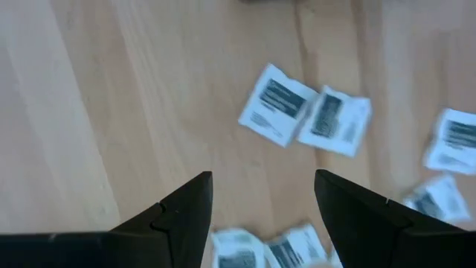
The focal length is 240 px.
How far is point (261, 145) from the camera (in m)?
0.212
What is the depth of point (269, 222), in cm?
22.7
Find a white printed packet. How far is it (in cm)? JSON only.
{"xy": [281, 99], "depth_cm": 20.3}
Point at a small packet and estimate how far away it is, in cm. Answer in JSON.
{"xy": [450, 155], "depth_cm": 21.7}
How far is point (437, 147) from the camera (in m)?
0.216
